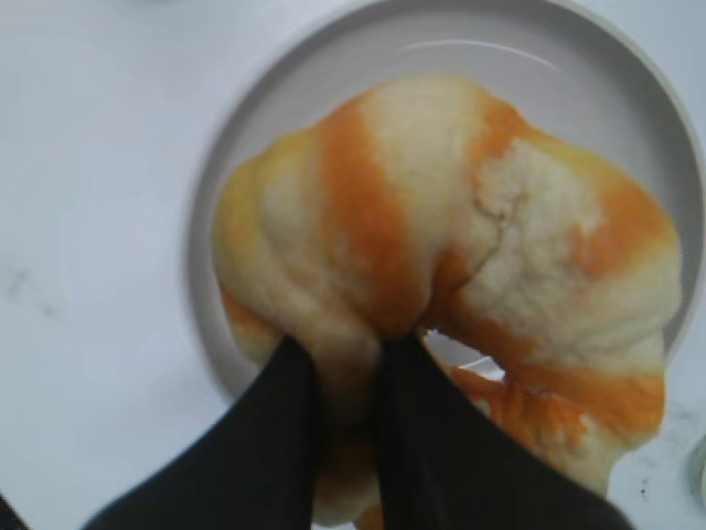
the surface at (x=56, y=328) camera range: 10 inches.
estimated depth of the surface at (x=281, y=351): 4 inches.
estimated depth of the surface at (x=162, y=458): 10 inches.
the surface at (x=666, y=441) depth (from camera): 9 inches.
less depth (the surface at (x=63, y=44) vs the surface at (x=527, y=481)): The surface at (x=527, y=481).
